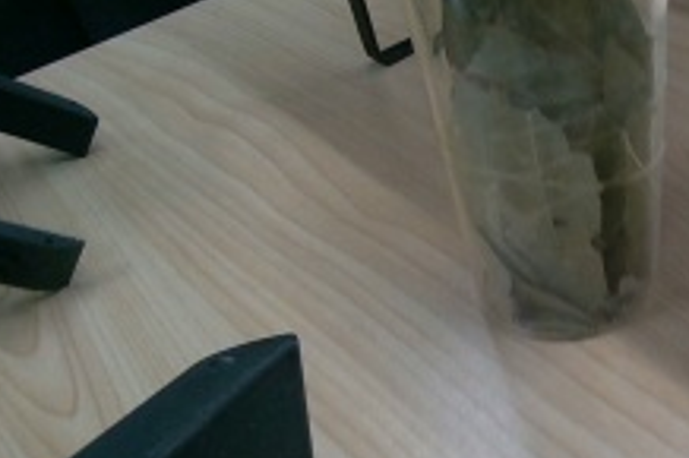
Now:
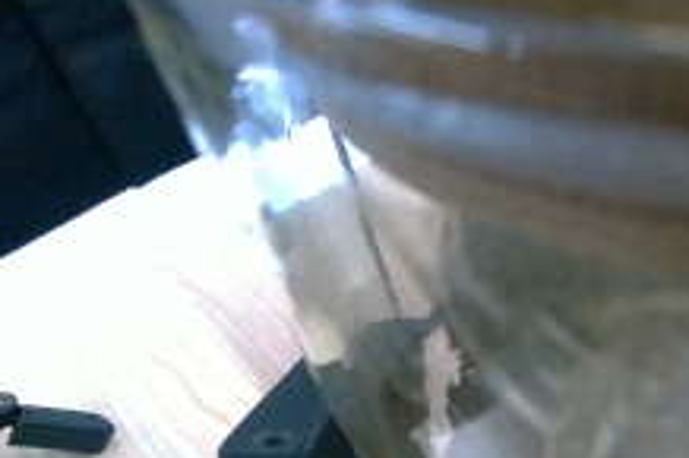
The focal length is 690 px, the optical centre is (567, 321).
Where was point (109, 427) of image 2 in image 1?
[89, 116]
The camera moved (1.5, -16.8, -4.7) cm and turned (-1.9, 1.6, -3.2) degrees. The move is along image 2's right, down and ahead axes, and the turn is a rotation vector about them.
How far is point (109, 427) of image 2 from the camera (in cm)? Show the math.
In image 1: (89, 116)
Lens distortion: small
Without the rotation = (89, 116) rotated by (1.9, -1.6, 3.2) degrees = (68, 59)
Parallax in y = 59 - 427 = -368 px
Pixels from centre = 59 - 321 = -262 px
Depth = (focal length * move down - pixels from centre * move ahead) / parallax = (690 * (-16.8) - (-262) * (-4.7)) / (-368) = (-11592 - 1231.4) / (-368) = -12823.4 / (-368) = 34.8 cm
